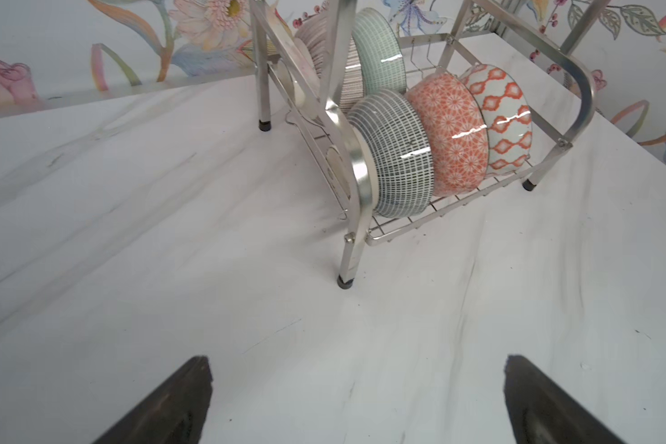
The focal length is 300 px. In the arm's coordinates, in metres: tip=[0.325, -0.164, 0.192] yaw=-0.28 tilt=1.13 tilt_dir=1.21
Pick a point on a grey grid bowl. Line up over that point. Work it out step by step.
Grey grid bowl: at (384, 118)
Spot straight below the gripper: (315, 424)
Offset right in the picture ≈ 0.029 m
Offset up in the picture ≈ 0.174 m
Picture right, in the arm's axes = (cos(yaw), sin(yaw)) = (cos(-0.28), sin(-0.28)) = (0.961, -0.276)
Picture up, in the arm's axes = (-sin(yaw), cos(yaw)) = (0.276, 0.961)
Move = offset right * picture right + offset up * picture up = 0.029 * (0.961, -0.276) + 0.174 * (0.276, 0.961) = (0.076, 0.159) m
Target = tip + move = (0.325, -0.164) + (0.076, 0.159) = (0.401, -0.005) m
Length of the move = sqrt(0.076^2 + 0.159^2) = 0.176 m
Lined up to begin with (within 0.02 m)? 0.176 >= 0.02, so no
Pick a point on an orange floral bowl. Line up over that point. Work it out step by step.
Orange floral bowl: at (442, 99)
Spot straight below the gripper: (315, 424)
Offset right in the picture ≈ 0.080 m
Offset up in the picture ≈ 0.205 m
Picture right, in the arm's axes = (cos(yaw), sin(yaw)) = (cos(-0.28), sin(-0.28)) = (0.961, -0.276)
Picture up, in the arm's axes = (-sin(yaw), cos(yaw)) = (0.276, 0.961)
Move = offset right * picture right + offset up * picture up = 0.080 * (0.961, -0.276) + 0.205 * (0.276, 0.961) = (0.133, 0.175) m
Target = tip + move = (0.325, -0.164) + (0.133, 0.175) = (0.458, 0.011) m
Length of the move = sqrt(0.133^2 + 0.175^2) = 0.220 m
Lined up to begin with (within 0.02 m)? 0.220 >= 0.02, so no
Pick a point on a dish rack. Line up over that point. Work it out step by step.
Dish rack: at (322, 105)
Spot straight below the gripper: (315, 424)
Offset right in the picture ≈ -0.019 m (measured parallel to the ground, though from here the point appears right of the landing spot)
Offset up in the picture ≈ 0.168 m
Picture right, in the arm's axes = (cos(yaw), sin(yaw)) = (cos(-0.28), sin(-0.28)) = (0.961, -0.276)
Picture up, in the arm's axes = (-sin(yaw), cos(yaw)) = (0.276, 0.961)
Move = offset right * picture right + offset up * picture up = -0.019 * (0.961, -0.276) + 0.168 * (0.276, 0.961) = (0.028, 0.167) m
Target = tip + move = (0.325, -0.164) + (0.028, 0.167) = (0.353, 0.003) m
Length of the move = sqrt(0.028^2 + 0.167^2) = 0.169 m
Lined up to begin with (within 0.02 m)? 0.169 >= 0.02, so no
